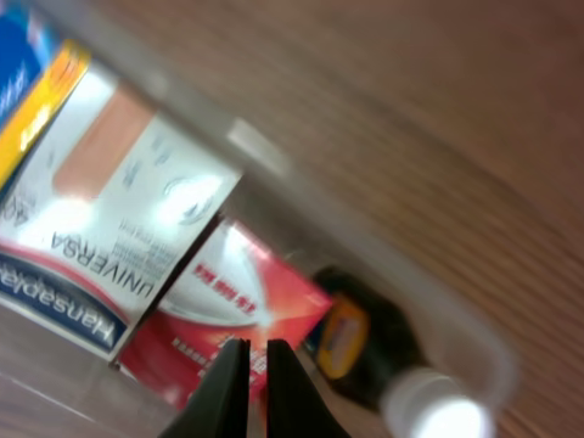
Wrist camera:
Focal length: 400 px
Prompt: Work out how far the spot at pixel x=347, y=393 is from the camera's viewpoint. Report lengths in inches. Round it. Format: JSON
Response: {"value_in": 7}

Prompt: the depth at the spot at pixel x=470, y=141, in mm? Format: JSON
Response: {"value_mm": 259}

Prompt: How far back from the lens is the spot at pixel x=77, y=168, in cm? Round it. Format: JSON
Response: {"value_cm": 16}

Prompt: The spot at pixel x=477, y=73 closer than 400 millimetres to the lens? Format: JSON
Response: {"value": true}

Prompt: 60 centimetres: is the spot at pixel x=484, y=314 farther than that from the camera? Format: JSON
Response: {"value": false}

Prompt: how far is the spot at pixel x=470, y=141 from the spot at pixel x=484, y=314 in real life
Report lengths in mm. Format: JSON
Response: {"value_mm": 119}

